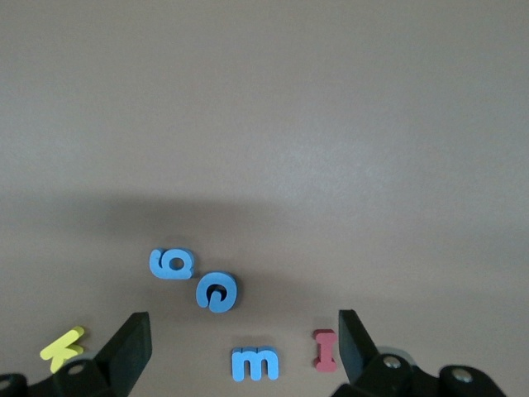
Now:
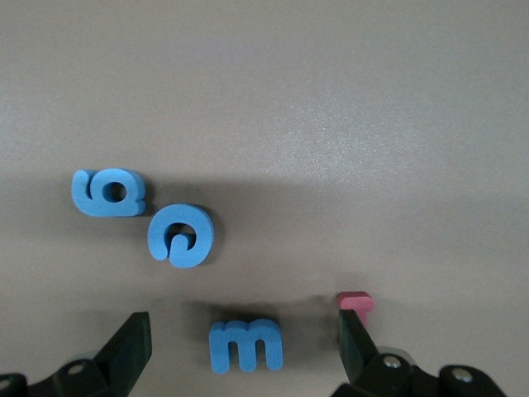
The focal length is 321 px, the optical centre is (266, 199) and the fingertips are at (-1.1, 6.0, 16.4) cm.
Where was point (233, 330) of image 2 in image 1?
[247, 353]
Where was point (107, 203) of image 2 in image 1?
[172, 271]
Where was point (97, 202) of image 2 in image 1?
[165, 270]
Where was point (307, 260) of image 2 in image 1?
[295, 308]
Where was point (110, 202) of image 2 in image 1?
[173, 270]
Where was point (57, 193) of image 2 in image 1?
[138, 262]
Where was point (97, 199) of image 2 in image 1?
[165, 268]
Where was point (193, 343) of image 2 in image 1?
[221, 361]
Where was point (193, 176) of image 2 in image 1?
[225, 254]
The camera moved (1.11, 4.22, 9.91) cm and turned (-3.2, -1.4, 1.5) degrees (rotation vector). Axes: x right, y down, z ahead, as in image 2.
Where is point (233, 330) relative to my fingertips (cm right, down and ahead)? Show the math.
Match in image 1: (247, 353)
Lens distortion: small
Without the rotation = (247, 353) rotated by (3.2, 1.4, -1.5) degrees = (259, 332)
Parallax in x = 259 - 233 = 26 px
Pixels from centre = 259 - 266 = -7 px
Depth = (focal length × move right - pixels from centre × move ahead) / parallax = (321 × 1.11 - (-7) × 9.91) / 26 = (356.31 - (-69.37)) / 26 = 425.68 / 26 = 16.4 cm
Right of the camera = (x - centre x) × depth / focal length = (233 - 266) × 16.4 / 321 = -1.7 cm
Down from the camera = (y - centre y) × depth / focal length = (330 - 199) × 16.4 / 321 = 6.7 cm
From the fingertips = (right, down, depth) - fingertips = (-1.7, 6.7, 16.4) - (-1.1, 6.0, 16.4) = (-0.6, 0.7, 0.0) cm
Would the fingertips close on that exact spot? yes
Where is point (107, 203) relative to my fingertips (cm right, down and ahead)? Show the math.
Match in image 1: (172, 271)
Lens distortion: small
Without the rotation = (172, 271) rotated by (3.2, 1.4, -1.5) degrees = (183, 254)
Parallax in x = 183 - 107 = 76 px
Pixels from centre = 183 - 266 = -83 px
Depth = (focal length × move right - pixels from centre × move ahead) / parallax = (321 × 1.11 - (-83) × 9.91) / 76 = (356.31 - (-822.53)) / 76 = 1178.84 / 76 = 15.5 cm
Right of the camera = (x - centre x) × depth / focal length = (107 - 266) × 15.5 / 321 = -7.7 cm
Down from the camera = (y - centre y) × depth / focal length = (203 - 199) × 15.5 / 321 = 0.2 cm
From the fingertips = (right, down, depth) - fingertips = (-7.7, 0.2, 15.5) - (-1.1, 6.0, 16.4) = (-6.6, -5.8, -0.9) cm
Would the fingertips close on that exact spot? no
